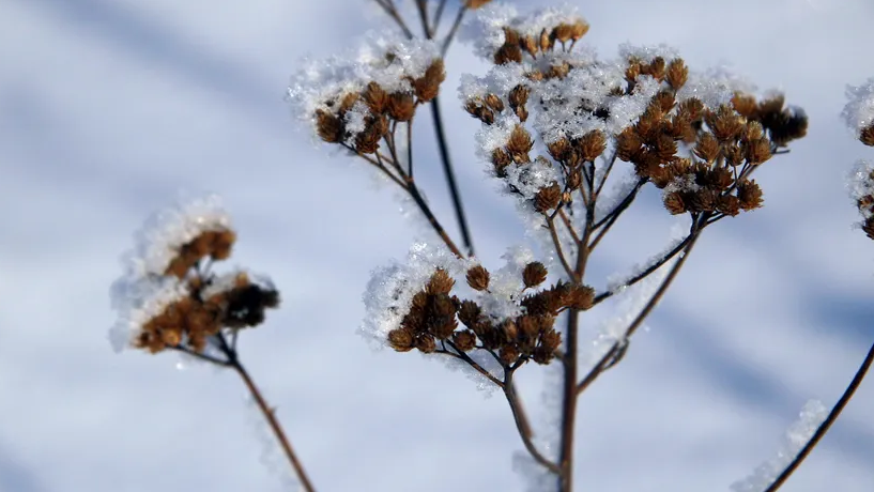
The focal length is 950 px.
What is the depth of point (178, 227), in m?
0.092
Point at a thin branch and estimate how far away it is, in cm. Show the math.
Position in the image: (641, 317)
Edges: (577, 395), (702, 227)
Span in pixels = √((702 − 577)² + (395 − 227)²) = 209 px
True span ≈ 2.1 cm
Distance = focal length × true span ÷ span in pixels = 950 × 2.1 ÷ 209 = 9.5 cm
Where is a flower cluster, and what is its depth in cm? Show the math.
Position in the image: (616, 116)
Edges: (465, 81), (784, 147)
Span in pixels = √((784 − 465)² + (147 − 81)²) = 326 px
True span ≈ 3.0 cm
Distance = focal length × true span ÷ span in pixels = 950 × 3.0 ÷ 326 = 8.7 cm
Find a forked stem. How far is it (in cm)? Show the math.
Position in the image: (451, 180)
Edges: (431, 100), (470, 255)
Span in pixels = √((470 − 431)² + (255 − 100)²) = 160 px
True span ≈ 1.7 cm
Distance = focal length × true span ÷ span in pixels = 950 × 1.7 ÷ 160 = 10.1 cm
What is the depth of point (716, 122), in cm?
8.6
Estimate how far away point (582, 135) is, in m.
0.085
